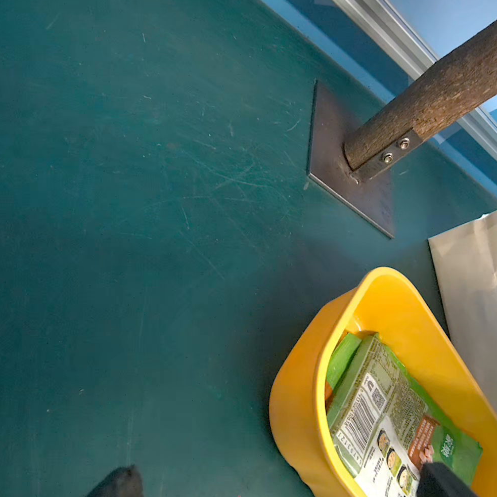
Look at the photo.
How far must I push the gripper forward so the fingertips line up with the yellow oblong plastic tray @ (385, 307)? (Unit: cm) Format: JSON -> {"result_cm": 17.4}
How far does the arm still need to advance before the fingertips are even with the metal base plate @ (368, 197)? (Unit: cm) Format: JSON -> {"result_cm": 31.2}
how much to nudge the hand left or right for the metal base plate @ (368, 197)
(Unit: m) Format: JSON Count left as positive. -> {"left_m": -0.095}
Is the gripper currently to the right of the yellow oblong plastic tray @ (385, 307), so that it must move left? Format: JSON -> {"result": false}
